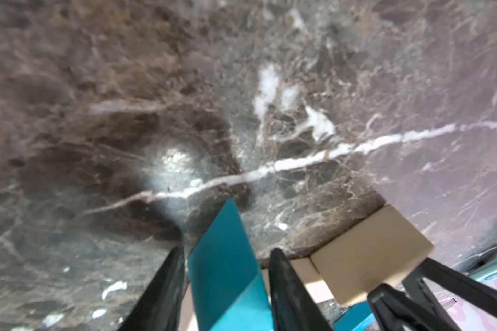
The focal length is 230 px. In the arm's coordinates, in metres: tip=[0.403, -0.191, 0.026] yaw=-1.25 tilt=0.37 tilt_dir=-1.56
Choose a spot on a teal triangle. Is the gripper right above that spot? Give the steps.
Teal triangle: at (246, 319)
Going straight down, the gripper lands at: (227, 262)
Offset right in the image ≈ 0.000 m
Offset up in the image ≈ -0.003 m
Image right, in the arm's axes = (cos(yaw), sin(yaw)) = (cos(-1.25), sin(-1.25)) = (0.315, -0.949)
Image up, in the arm's axes = (-sin(yaw), cos(yaw)) = (0.949, 0.315)
Move = offset right * image right + offset up * image up = 0.000 * (0.315, -0.949) + (-0.003) * (0.949, 0.315) = (-0.003, -0.001) m
Goal = tip + move = (0.403, -0.191) + (-0.003, -0.001) = (0.400, -0.192) m
Distance to move = sqrt((-0.003)^2 + (-0.001)^2) = 0.003 m
Lined up (within 0.02 m)? 0.003 < 0.02, so yes
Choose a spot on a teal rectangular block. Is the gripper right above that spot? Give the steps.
Teal rectangular block: at (231, 262)
Going straight down, the gripper lands at: (227, 262)
Offset right in the image ≈ -0.001 m
Offset up in the image ≈ 0.011 m
Image right, in the arm's axes = (cos(yaw), sin(yaw)) = (cos(-1.25), sin(-1.25)) = (0.315, -0.949)
Image up, in the arm's axes = (-sin(yaw), cos(yaw)) = (0.949, 0.315)
Move = offset right * image right + offset up * image up = -0.001 * (0.315, -0.949) + 0.011 * (0.949, 0.315) = (0.010, 0.004) m
Goal = tip + move = (0.403, -0.191) + (0.010, 0.004) = (0.413, -0.187) m
Distance to move = sqrt(0.010^2 + 0.004^2) = 0.011 m
Lined up (within 0.02 m)? 0.011 < 0.02, so yes
